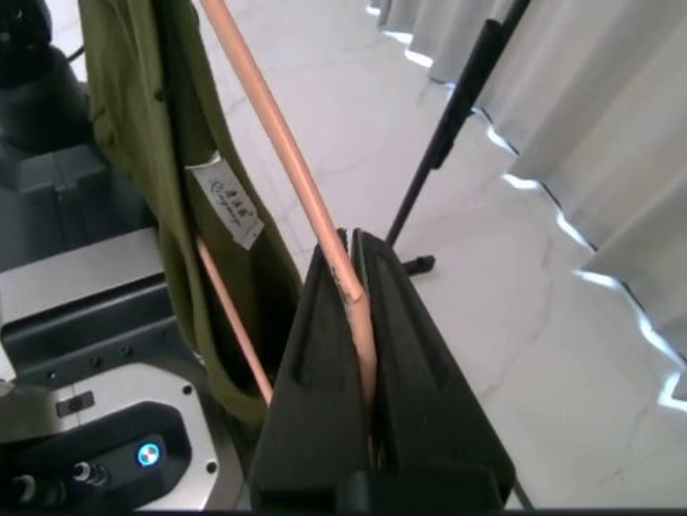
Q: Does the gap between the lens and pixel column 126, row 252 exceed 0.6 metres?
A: No.
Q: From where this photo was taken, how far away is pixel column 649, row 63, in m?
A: That's 1.25 metres.
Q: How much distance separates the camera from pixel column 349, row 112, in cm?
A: Approximately 168 centimetres.
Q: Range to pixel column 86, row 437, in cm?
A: I'd estimate 33 centimetres.
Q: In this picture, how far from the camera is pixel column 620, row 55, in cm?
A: About 128 centimetres.
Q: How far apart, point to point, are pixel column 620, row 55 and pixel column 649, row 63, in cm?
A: 7 centimetres or so.
